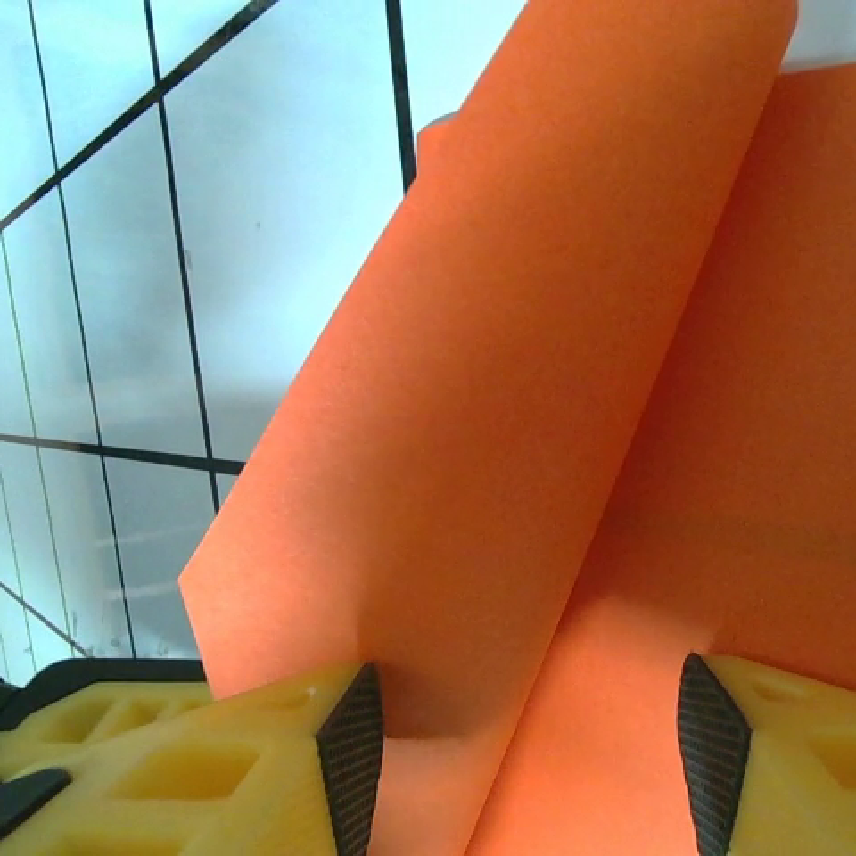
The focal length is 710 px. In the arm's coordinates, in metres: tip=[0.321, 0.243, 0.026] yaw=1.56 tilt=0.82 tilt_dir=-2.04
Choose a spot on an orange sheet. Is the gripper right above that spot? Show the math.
Orange sheet: pixel (407, 521)
Where the gripper would land: (610, 653)
Error right in the picture ≈ -0.014 m
Error up in the picture ≈ 0.024 m
Picture right, in the arm's axes = (cos(yaw), sin(yaw)) = (cos(1.56), sin(1.56)) = (0.011, 1.000)
Picture up, in the arm's axes = (-sin(yaw), cos(yaw)) = (-1.000, 0.011)
Move = error right · picture right + error up · picture up = -0.014 · (0.011, 1.000) + 0.024 · (-1.000, 0.011) = (-0.024, -0.014) m
Goal = tip + move = (0.321, 0.243) + (-0.024, -0.014) = (0.297, 0.229) m
Distance to move = √((-0.024)² + (-0.014)²) = 0.028 m
Lined up (within 0.02 m)? 0.028 ≥ 0.02, so no
